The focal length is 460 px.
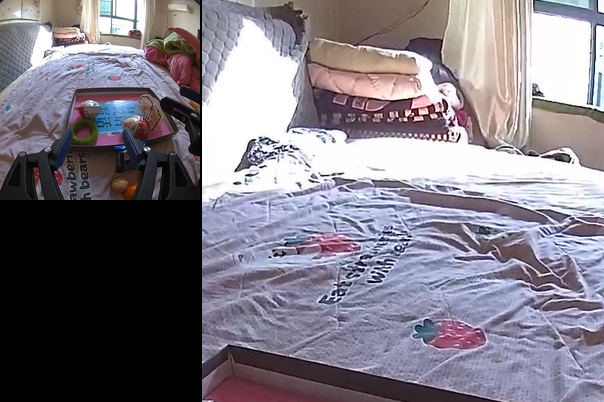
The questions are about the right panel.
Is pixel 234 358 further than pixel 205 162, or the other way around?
pixel 205 162

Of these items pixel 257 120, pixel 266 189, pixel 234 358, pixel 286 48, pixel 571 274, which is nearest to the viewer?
pixel 234 358

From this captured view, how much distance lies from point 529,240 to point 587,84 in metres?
3.000

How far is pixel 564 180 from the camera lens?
1.289 metres

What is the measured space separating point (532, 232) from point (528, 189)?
432 mm

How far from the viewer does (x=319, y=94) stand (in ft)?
6.407

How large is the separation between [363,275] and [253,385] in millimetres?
240

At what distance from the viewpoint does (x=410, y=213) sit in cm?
82.7

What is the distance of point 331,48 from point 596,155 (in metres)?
1.675

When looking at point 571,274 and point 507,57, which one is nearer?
point 571,274

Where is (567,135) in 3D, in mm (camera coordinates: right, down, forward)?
(1000, -446, 2685)

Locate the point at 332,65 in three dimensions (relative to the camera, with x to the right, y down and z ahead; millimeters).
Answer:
(-278, -595, 1911)

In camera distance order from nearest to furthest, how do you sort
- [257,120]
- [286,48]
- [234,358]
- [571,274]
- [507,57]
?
[234,358]
[571,274]
[257,120]
[286,48]
[507,57]

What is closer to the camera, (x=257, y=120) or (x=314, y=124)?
(x=257, y=120)

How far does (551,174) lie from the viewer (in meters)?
1.361

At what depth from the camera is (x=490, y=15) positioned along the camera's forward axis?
8.068ft

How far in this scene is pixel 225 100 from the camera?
4.300 feet

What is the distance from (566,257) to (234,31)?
1.254m

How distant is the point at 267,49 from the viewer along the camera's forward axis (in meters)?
1.578

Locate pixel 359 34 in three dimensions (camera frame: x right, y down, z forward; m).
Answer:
(-0.225, -1.049, 2.726)

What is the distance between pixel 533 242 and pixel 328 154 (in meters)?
0.812

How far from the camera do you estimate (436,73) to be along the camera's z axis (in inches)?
83.46

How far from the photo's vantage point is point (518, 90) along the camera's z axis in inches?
100.27
